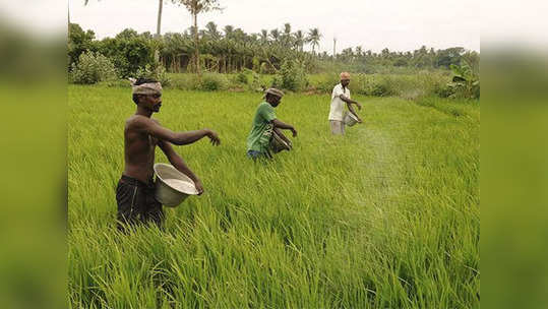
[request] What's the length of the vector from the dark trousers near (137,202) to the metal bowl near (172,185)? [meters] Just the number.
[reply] 0.31
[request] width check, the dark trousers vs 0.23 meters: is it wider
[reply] Yes.
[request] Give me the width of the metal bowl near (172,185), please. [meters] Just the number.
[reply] 0.34
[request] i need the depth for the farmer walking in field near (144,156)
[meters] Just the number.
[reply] 3.47
